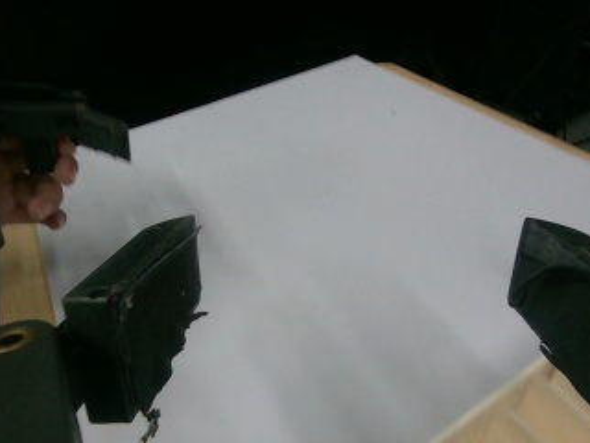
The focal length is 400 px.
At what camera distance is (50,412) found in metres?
0.048

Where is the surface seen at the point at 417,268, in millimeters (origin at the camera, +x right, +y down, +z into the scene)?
(100, 38, 322)

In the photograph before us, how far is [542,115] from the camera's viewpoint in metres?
1.499

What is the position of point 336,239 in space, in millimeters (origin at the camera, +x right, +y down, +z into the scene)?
(37, 16, 356)

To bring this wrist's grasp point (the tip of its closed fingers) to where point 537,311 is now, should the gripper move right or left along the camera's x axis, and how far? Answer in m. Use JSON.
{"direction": "right", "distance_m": 0.037}

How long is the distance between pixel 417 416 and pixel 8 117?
30.0 centimetres

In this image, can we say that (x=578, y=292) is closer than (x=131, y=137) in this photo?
Yes

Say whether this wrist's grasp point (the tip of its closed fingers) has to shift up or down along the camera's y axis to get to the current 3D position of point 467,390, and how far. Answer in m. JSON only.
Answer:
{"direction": "down", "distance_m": 0.100}

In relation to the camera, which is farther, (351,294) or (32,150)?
(351,294)

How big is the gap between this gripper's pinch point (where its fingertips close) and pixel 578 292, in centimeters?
5.6

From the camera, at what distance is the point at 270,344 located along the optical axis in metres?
0.286

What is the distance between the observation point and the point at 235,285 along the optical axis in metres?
0.329

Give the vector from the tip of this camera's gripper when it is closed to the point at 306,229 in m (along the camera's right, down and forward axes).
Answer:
(-0.003, 0.001, 0.256)

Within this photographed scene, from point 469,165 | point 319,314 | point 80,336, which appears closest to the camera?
point 80,336

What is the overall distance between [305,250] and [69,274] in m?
0.206

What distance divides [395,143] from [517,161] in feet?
0.429

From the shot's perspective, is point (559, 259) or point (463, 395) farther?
point (463, 395)

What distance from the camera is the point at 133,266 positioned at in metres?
0.070

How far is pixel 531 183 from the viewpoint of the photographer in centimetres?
38.3

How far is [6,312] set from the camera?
0.337m

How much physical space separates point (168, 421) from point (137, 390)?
0.217 metres

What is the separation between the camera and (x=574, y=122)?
1.618 meters

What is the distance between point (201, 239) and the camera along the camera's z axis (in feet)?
1.228

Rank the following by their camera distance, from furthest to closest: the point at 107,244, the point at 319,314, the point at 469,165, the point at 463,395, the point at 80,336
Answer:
the point at 469,165
the point at 107,244
the point at 319,314
the point at 463,395
the point at 80,336

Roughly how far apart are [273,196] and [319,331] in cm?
16.3

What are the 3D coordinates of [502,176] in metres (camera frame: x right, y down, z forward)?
(0.211, -0.046, 0.395)

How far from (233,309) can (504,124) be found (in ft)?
1.254
